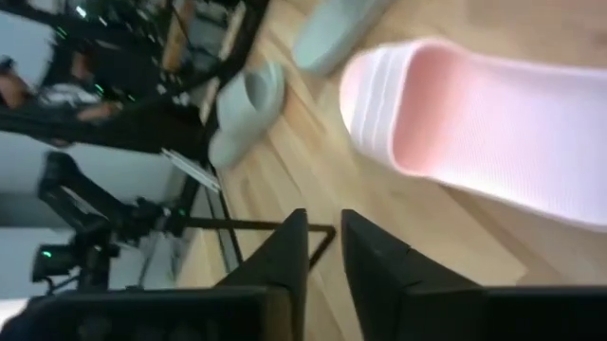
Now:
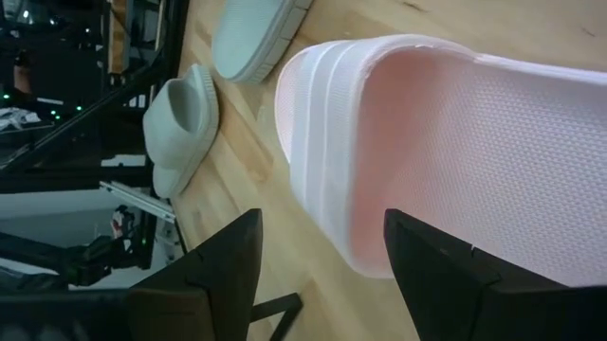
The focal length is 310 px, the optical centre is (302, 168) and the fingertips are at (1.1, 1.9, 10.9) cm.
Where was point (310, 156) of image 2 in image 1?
[368, 113]
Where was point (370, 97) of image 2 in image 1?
[409, 78]
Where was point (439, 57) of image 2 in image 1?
[448, 54]
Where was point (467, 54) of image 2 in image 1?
[465, 53]
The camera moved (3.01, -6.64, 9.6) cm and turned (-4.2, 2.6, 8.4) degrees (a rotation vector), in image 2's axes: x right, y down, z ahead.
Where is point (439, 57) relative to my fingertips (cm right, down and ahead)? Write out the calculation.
Same point in image 1: (448, 54)
Lens distortion: small
With the camera's turn undone = (448, 54) rotated by (4.2, -2.6, -8.4) degrees = (416, 10)
Parallax in y = 10 - 57 = -47 px
Pixels from centre = 10 - 168 = -158 px
Depth = (focal length * move down - pixels from centre * move ahead) / parallax = (310 * (-6.64) - (-158) * 9.6) / (-47) = (-2058.4 - (-1516.8)) / (-47) = -541.6 / (-47) = 11.5 cm
Right of the camera = (x - centre x) * depth / focal length = (439 - 302) * 11.5 / 310 = 5.1 cm
Down from the camera = (y - centre y) * depth / focal length = (57 - 168) * 11.5 / 310 = -4.1 cm
From the fingertips = (right, down, depth) - fingertips = (5.1, -4.1, 11.5) - (1.1, 1.9, 10.9) = (4.0, -6.0, 0.6) cm
Is that point where the fingertips would close? no
